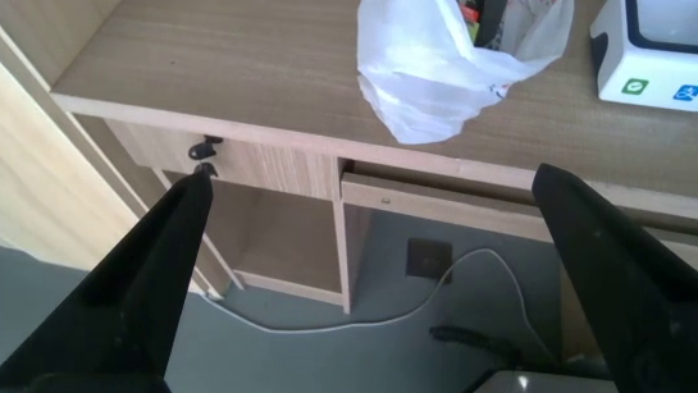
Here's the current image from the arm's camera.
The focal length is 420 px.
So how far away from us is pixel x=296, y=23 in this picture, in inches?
The distance from the camera to pixel x=296, y=23 is 20.0 in.
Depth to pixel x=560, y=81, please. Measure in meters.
The distance between the lens and pixel x=560, y=81 is 0.454 m.
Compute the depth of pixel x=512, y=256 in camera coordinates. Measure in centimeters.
In this image, the depth of pixel x=512, y=256 is roughly 111.6 cm.
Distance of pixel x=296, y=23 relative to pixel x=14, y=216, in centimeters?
Straight-line distance, pixel x=14, y=216 to pixel x=296, y=23: 71.7 cm.
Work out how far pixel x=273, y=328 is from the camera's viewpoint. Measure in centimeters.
The z-distance from the camera to pixel x=273, y=328 is 103.0 cm.
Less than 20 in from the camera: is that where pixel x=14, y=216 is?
no
